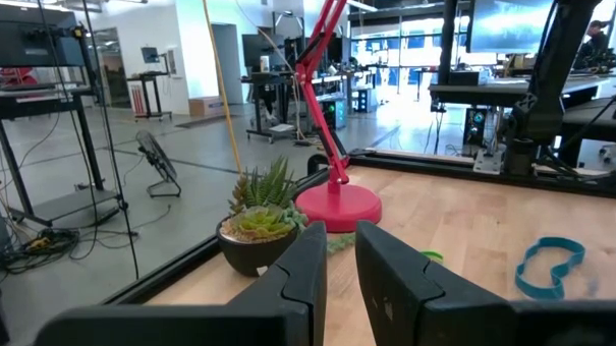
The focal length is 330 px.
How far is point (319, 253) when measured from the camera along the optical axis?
0.264ft

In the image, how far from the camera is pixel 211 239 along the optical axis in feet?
1.497

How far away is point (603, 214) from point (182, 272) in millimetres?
651

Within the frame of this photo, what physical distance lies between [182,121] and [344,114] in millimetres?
2588

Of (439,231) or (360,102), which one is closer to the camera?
(439,231)

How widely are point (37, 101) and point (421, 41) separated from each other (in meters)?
4.083

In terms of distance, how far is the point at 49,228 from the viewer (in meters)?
2.003

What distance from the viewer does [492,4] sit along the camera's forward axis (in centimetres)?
107.8

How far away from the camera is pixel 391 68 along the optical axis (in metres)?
4.436

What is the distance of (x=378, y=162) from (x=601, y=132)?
0.673 m

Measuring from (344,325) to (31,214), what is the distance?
251.6 cm

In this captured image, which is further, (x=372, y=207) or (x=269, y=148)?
(x=269, y=148)

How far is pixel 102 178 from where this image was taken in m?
2.575

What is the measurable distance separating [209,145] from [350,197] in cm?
359.9

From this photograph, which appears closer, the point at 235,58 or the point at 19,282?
the point at 19,282

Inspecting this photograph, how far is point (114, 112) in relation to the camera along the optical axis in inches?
201.67

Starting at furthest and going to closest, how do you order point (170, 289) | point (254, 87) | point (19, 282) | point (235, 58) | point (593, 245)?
1. point (235, 58)
2. point (254, 87)
3. point (19, 282)
4. point (593, 245)
5. point (170, 289)

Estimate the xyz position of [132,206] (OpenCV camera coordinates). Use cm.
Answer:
(-127.9, 24.2, 239.6)

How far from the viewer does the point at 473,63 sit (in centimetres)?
126.5

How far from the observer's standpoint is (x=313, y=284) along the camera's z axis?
0.065 meters

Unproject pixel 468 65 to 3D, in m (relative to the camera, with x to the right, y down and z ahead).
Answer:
(0.620, -0.414, 1.264)

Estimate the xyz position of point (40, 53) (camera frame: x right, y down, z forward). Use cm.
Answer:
(-153.3, -68.5, 186.9)

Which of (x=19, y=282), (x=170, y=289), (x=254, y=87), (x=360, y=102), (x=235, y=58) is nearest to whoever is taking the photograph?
(x=170, y=289)
